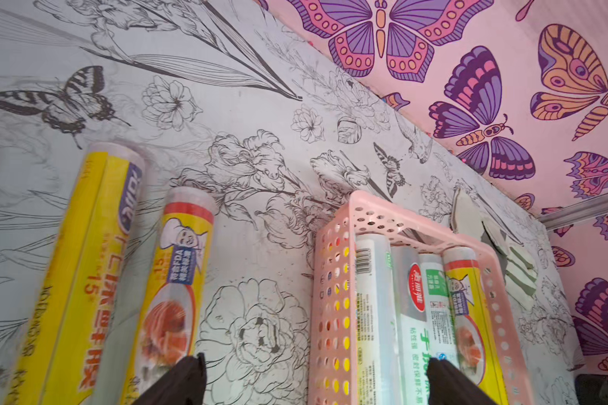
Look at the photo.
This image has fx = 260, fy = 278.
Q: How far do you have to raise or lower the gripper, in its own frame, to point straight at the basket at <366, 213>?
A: down 0.026 metres
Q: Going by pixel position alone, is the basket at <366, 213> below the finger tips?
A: no
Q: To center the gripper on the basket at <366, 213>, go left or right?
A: right
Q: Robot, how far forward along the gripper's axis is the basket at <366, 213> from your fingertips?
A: approximately 0.191 metres
